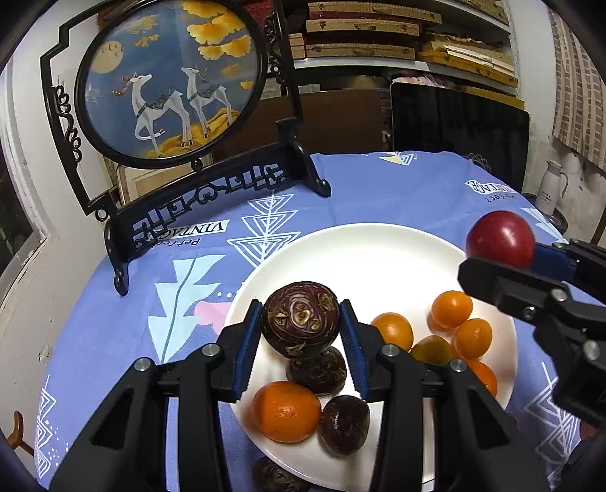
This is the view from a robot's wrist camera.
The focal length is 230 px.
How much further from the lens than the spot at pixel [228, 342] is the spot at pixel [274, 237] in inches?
9.3 inches

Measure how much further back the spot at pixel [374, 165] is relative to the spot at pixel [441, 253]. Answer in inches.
9.9 inches

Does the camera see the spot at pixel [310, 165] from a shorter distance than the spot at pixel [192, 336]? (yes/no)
no

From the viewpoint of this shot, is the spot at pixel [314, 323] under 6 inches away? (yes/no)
yes

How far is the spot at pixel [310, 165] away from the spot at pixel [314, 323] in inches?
13.3 inches

